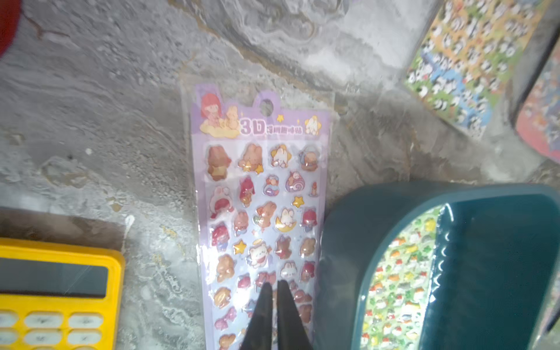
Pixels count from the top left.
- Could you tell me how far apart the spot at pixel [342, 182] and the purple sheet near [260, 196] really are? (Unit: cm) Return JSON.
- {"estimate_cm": 6.6}
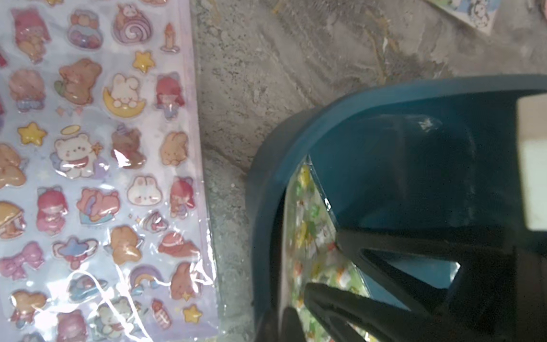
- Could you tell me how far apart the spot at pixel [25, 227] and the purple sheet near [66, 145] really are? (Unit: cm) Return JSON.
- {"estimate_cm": 3.7}
